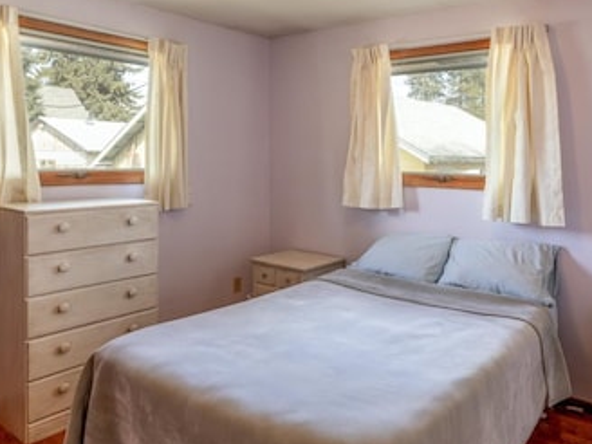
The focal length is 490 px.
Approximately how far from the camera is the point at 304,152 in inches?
153

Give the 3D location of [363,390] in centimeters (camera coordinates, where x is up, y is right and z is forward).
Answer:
(-53, 23, 159)

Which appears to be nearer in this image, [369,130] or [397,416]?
[397,416]

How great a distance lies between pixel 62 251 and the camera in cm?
271

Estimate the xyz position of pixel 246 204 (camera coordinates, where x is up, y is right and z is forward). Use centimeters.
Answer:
(15, -36, 403)

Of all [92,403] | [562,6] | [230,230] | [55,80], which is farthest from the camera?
[230,230]

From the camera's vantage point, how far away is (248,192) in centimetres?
403

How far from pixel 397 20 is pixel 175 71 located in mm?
1538

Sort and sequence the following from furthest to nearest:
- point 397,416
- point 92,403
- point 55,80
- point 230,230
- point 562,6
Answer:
point 230,230, point 55,80, point 562,6, point 92,403, point 397,416

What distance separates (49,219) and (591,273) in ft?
9.17

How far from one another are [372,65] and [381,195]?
2.95ft

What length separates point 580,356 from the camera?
2.55 m

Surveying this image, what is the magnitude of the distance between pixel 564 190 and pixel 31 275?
274cm

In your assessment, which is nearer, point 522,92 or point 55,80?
point 522,92

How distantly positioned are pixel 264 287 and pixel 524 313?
6.38 ft

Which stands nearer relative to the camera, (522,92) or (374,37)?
(522,92)

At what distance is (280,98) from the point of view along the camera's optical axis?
400 cm

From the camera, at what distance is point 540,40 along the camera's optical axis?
2475mm

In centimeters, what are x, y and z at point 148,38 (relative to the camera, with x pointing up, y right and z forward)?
(120, -92, 331)

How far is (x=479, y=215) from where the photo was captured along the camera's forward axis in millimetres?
2908

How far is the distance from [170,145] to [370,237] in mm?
1494

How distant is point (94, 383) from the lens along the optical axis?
6.49 feet

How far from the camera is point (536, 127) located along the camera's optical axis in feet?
8.28
